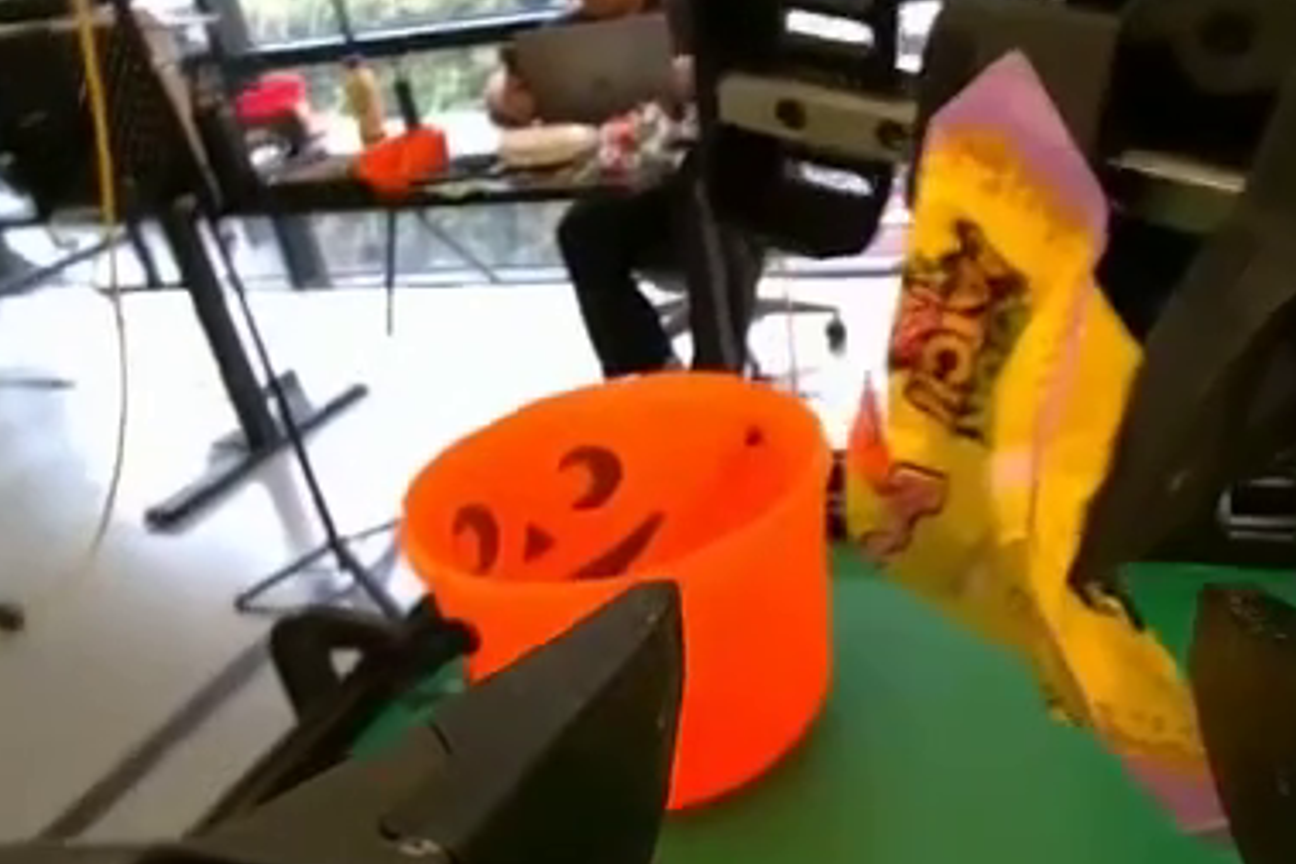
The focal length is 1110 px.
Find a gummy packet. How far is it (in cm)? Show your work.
Position in the image: (978, 454)
Edge pixels: (848, 488), (1109, 443)
Size in pixels = √((1109 - 848)² + (488 - 443)²) = 265 px
Real size ≈ 2.8 cm
Depth = focal length × real size / size in pixels = 1110 × 2.8 / 265 = 11.7 cm
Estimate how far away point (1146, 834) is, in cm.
41.6
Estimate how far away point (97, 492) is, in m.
2.71
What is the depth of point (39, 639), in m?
2.16
